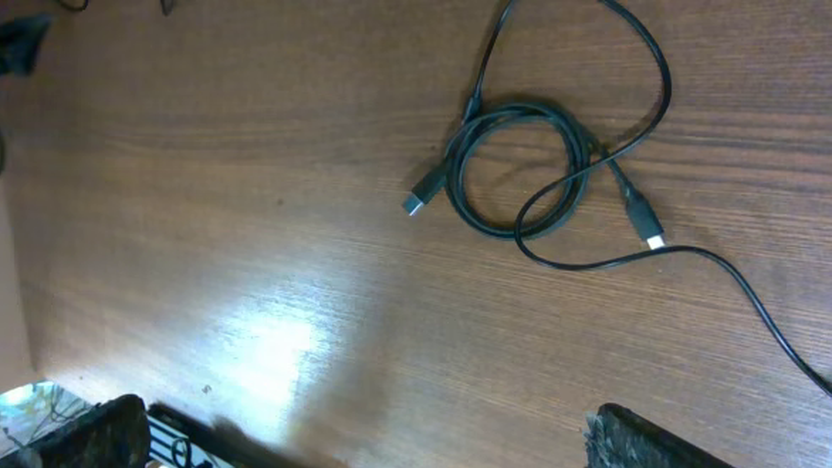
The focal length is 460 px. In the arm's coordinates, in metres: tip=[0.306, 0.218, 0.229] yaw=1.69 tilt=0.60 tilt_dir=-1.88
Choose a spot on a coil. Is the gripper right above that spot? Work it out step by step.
Coil: pixel (459, 170)
Where the gripper would land: (572, 250)
Error right in the picture ≈ -0.076 m
Error up in the picture ≈ 0.048 m
Picture right, in the arm's axes = (cos(yaw), sin(yaw)) = (cos(1.69), sin(1.69)) = (-0.119, 0.993)
Picture up, in the arm's axes = (-sin(yaw), cos(yaw)) = (-0.993, -0.119)
Move = error right × picture right + error up × picture up = -0.076 × (-0.119, 0.993) + 0.048 × (-0.993, -0.119) = (-0.039, -0.081) m
New position = tip + move = (0.306, 0.218) + (-0.039, -0.081) = (0.267, 0.137) m
Distance to move = √((-0.039)² + (-0.081)²) = 0.090 m
Lined up (within 0.02 m)? 0.090 ≥ 0.02, so no
